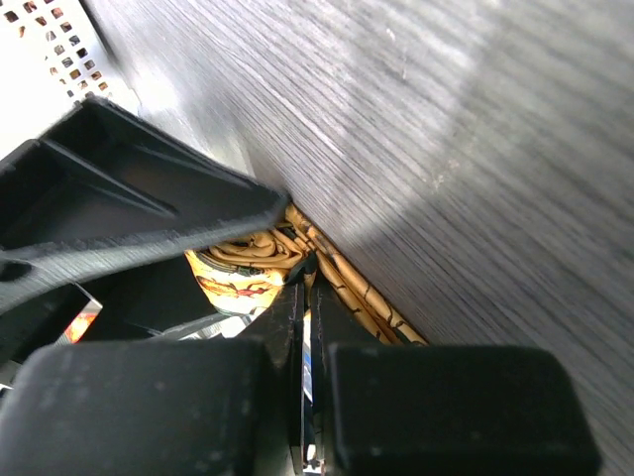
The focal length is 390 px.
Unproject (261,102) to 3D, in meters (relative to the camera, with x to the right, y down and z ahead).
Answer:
(-0.016, -0.038, 0.108)

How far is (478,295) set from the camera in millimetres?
72

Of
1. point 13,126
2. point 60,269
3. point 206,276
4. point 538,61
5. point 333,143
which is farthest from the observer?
point 13,126

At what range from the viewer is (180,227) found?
0.13 metres

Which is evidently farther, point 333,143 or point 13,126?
point 13,126

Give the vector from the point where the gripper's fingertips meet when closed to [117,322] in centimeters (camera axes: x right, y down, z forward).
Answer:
(-8.5, 1.9, 1.8)

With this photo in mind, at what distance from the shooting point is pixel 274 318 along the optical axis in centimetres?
9.7

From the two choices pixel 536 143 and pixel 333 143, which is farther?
pixel 333 143

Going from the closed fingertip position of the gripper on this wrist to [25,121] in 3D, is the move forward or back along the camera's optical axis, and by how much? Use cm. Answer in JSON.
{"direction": "forward", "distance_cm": 15.0}

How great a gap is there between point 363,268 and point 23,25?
0.31 meters

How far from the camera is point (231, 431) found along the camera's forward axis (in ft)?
0.11

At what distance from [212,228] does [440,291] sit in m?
0.08

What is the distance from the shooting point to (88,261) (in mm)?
119

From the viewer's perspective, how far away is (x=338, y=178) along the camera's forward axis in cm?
9.4

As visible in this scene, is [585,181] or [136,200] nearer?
[585,181]

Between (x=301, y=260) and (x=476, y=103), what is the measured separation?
8.9cm

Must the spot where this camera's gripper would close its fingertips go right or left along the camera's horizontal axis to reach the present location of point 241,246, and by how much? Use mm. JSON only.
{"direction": "left", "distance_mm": 25}

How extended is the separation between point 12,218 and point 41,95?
23.2 centimetres

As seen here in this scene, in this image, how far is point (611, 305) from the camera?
0.05m

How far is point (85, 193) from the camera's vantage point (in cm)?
13.7

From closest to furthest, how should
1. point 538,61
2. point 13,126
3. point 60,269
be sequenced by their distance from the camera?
point 538,61 → point 60,269 → point 13,126

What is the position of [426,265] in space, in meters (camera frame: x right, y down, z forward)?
(0.023, 0.006, 0.082)

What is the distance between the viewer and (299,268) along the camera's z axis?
0.417ft

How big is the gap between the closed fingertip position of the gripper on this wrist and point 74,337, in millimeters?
117

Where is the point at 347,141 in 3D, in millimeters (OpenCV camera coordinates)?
(6, -20, 81)

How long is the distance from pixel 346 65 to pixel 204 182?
0.279ft

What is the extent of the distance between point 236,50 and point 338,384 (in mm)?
95
